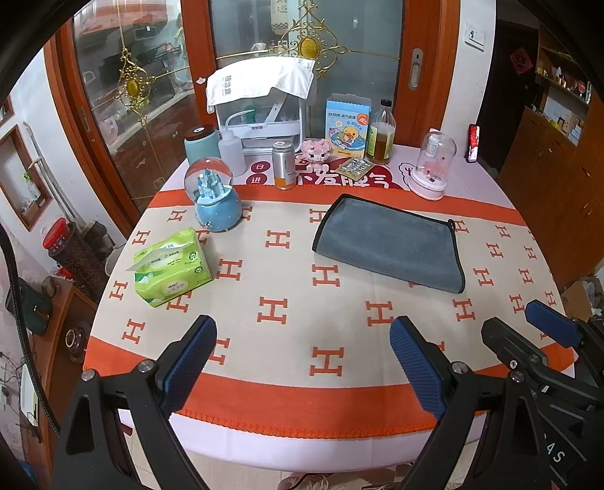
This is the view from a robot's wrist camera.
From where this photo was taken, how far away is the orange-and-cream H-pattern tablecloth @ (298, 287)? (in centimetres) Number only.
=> 39.2
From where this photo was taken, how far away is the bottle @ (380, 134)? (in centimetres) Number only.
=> 55.5
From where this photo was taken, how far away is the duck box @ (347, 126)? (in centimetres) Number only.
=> 57.8
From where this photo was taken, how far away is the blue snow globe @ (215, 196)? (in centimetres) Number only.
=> 42.6
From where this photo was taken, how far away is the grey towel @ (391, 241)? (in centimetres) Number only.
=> 43.7
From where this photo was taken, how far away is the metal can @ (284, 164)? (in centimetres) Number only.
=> 50.4
